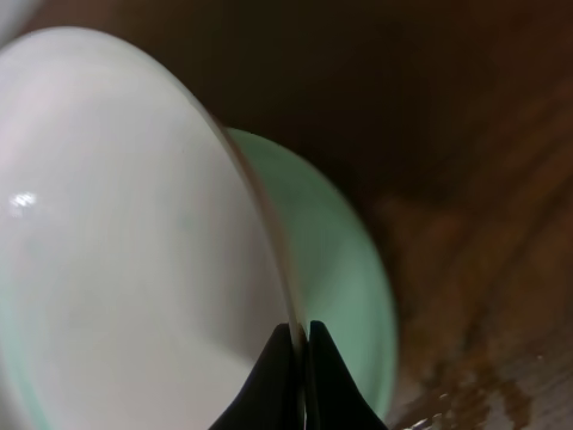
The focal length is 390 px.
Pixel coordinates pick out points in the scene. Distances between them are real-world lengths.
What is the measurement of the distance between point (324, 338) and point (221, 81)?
0.173m

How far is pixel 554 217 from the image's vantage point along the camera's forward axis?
150mm

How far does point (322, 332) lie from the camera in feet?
0.288

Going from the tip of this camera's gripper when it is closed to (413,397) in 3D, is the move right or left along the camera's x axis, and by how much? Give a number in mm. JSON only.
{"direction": "right", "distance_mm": 54}

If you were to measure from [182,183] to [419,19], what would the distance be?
0.139 meters

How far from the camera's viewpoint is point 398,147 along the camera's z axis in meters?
0.176

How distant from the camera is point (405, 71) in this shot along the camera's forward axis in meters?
0.176

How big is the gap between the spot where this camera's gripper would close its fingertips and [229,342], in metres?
0.021

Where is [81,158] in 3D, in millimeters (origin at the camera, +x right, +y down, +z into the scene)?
(-59, -16, 113)

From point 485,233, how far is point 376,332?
0.207ft

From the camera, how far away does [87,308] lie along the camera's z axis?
0.121 meters

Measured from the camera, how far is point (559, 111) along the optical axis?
0.151 meters

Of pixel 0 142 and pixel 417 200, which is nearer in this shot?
pixel 0 142

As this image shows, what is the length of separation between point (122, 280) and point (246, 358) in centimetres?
4.3

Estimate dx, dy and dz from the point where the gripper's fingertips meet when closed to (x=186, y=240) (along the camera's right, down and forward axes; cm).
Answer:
(-2.9, -2.7, 1.2)

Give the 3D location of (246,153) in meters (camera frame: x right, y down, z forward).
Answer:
(-0.021, -0.032, 0.202)

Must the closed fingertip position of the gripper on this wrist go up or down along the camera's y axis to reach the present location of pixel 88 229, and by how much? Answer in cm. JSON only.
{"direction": "up", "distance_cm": 3.0}

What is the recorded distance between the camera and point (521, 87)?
0.514 feet

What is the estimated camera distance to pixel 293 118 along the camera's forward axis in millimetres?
198

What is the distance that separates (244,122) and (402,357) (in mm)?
141

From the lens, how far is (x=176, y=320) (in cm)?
11.1

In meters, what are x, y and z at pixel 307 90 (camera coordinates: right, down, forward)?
(0.011, -0.063, 0.196)

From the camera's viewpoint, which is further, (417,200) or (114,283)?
(417,200)

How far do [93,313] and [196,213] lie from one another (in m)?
0.049

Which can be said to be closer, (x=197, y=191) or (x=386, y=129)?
(x=197, y=191)
